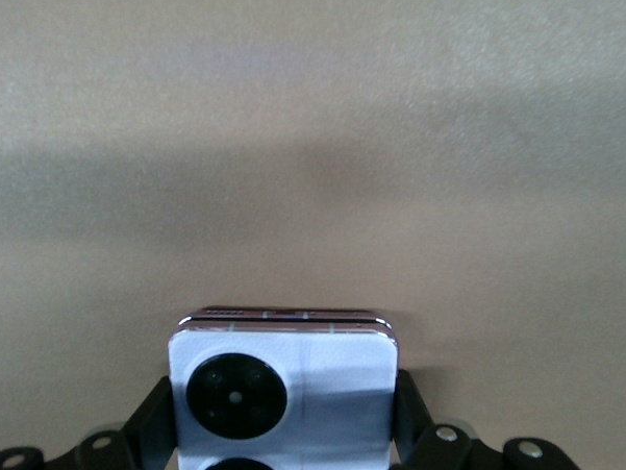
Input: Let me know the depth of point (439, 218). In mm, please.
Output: About 127 millimeters.
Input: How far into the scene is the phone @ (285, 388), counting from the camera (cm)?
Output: About 12.3 centimeters.
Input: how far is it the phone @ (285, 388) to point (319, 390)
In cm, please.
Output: About 1.0 centimeters.
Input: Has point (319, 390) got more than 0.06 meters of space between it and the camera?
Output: Yes.
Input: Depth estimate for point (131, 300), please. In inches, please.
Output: About 5.4 inches.
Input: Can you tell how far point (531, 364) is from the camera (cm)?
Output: About 13.8 centimeters.
